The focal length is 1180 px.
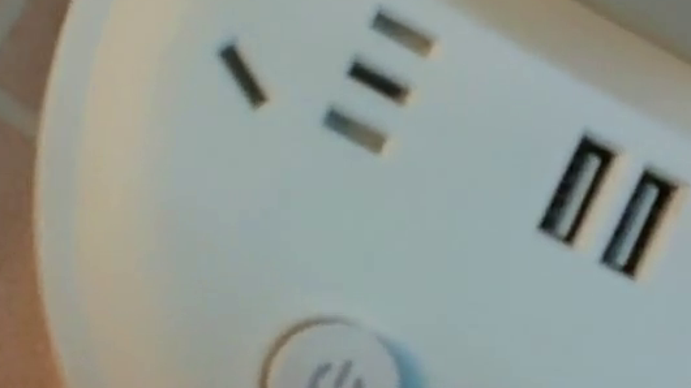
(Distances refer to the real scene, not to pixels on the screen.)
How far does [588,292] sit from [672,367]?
1.4 centimetres

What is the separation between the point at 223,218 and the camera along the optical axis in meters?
0.133

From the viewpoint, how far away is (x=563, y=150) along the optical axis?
14.1 cm

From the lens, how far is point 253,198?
0.437ft

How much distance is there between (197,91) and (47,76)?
3.3cm

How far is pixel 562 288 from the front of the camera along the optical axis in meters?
0.139

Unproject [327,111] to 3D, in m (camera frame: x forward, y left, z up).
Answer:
(0.136, 0.002, 0.009)

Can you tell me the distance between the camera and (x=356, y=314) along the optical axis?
13.4 cm

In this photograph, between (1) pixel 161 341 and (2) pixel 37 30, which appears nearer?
(1) pixel 161 341

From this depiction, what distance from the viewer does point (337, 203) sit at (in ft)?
0.443

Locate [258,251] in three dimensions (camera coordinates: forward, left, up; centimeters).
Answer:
(13.3, 1.0, -0.7)

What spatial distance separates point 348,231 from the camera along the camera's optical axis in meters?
0.135

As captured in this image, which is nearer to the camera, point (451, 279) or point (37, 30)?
point (451, 279)

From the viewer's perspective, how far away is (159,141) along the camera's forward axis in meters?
0.133

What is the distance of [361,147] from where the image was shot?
0.446 feet

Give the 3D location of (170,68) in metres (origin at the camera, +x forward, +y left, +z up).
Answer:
(0.134, 0.020, 0.014)

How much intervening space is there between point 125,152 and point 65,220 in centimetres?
1.0

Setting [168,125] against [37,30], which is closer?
[168,125]

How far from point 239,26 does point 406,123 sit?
22 mm
